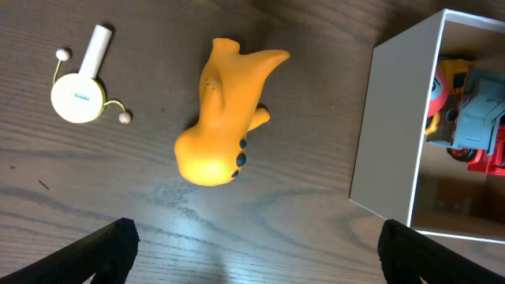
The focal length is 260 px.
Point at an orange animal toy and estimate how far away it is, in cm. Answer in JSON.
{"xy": [221, 118], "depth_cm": 22.2}
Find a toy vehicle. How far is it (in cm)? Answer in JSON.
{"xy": [466, 102], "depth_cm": 24.7}
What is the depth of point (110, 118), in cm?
27.4
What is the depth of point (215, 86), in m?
0.21
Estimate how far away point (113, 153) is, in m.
0.28
